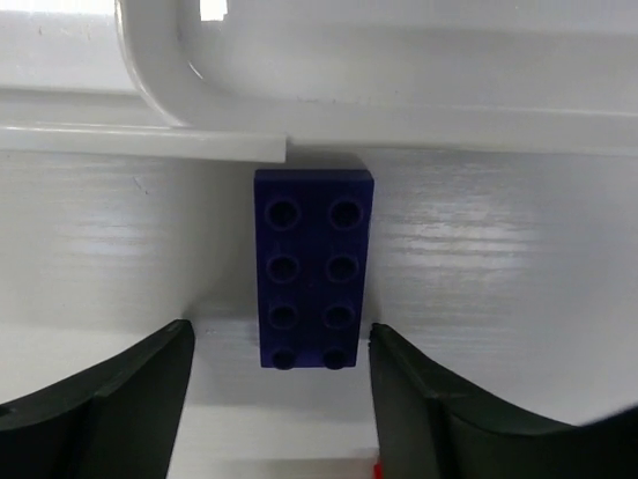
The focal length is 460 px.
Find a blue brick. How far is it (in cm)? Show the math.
Position in the image: (313, 269)
Edge pixels: (257, 269), (365, 269)
Apparent span = 365 - 257 = 108 px
Actual span ~ 3.1 cm
Depth = focal length * actual span / apparent span = 460 * 3.1 / 108 = 13.2 cm
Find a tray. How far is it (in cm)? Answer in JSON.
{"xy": [409, 110], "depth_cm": 11.4}
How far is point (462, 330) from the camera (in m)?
0.152
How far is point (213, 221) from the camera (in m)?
0.131
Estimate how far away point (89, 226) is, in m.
0.131
